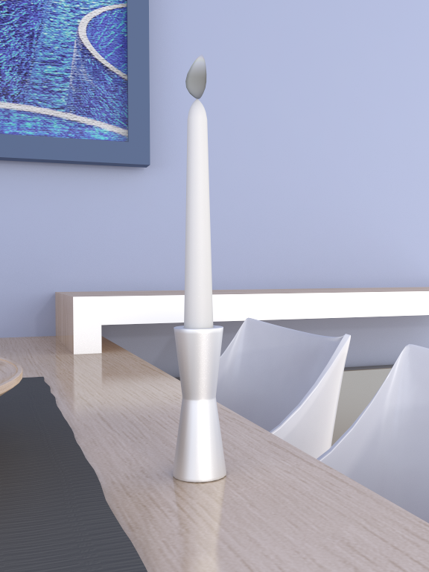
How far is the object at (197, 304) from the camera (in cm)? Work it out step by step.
Edge pixels: (200, 56), (200, 482)
Actual size ≈ 35.3 cm
Size in the image = 482 - 56 = 426 px
Focal length ≈ 660 px
Depth = focal length × actual size / size in the image = 660 × 35.3 / 426 = 54.7 cm
